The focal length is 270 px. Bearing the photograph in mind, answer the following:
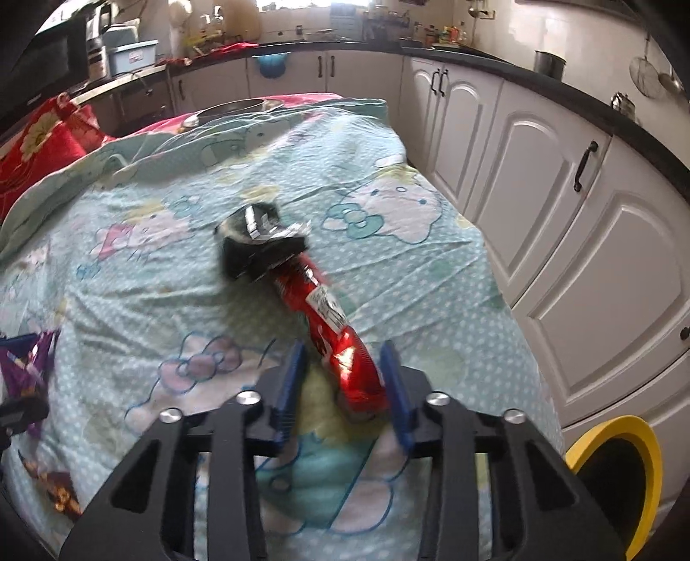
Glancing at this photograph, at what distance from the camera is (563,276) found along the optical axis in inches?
18.34

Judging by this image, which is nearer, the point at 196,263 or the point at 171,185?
the point at 196,263

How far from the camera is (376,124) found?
13.41 inches

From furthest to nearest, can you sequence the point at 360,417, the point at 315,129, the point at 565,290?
the point at 565,290, the point at 315,129, the point at 360,417

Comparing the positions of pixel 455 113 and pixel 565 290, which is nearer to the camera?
pixel 565 290

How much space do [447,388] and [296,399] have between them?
0.236 ft

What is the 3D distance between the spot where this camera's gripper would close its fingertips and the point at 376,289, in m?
0.042

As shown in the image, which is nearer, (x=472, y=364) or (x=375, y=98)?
(x=472, y=364)

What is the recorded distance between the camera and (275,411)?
0.072m

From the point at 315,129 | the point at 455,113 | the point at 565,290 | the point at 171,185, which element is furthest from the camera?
the point at 455,113

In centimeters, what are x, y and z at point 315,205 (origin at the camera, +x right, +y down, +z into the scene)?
(-2.1, -6.0, 19.5)

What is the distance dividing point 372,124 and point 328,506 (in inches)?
16.25

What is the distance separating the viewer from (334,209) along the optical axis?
19.2cm

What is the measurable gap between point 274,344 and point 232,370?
0.025 meters

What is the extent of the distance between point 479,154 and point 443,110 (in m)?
0.313

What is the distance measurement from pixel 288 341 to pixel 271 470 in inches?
2.46

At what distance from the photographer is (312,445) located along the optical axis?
0.313ft

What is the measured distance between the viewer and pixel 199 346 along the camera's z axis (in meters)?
0.120

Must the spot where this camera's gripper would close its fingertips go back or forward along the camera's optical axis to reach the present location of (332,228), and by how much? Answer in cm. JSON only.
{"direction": "forward", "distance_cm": 5.0}

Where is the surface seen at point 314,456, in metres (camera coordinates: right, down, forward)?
(-0.012, 0.071, 0.092)

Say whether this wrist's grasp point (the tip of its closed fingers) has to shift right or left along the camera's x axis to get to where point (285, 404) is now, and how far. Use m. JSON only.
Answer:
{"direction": "left", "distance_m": 0.019}

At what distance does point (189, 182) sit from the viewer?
224mm

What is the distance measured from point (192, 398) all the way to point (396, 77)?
159.0 centimetres

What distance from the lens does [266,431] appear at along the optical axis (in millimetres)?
65

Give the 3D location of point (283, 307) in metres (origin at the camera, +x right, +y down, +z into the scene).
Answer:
(-0.031, 0.013, 0.137)

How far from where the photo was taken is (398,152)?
0.251 m

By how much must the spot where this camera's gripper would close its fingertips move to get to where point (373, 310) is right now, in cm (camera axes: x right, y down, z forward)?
(1.5, -2.2, 1.1)
